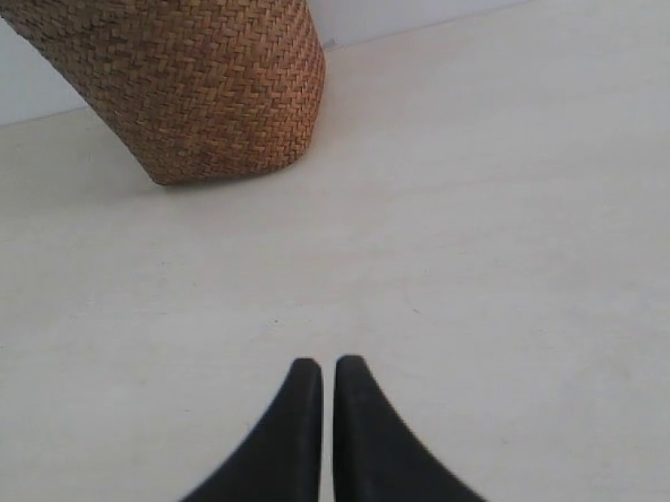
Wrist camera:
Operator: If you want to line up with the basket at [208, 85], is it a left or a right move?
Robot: left
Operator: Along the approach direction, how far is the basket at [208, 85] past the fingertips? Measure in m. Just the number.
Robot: 0.337
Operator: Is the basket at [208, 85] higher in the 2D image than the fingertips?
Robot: yes
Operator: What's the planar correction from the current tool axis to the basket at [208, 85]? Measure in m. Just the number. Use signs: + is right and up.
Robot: -0.086, 0.040
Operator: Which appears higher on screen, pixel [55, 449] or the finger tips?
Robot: the finger tips
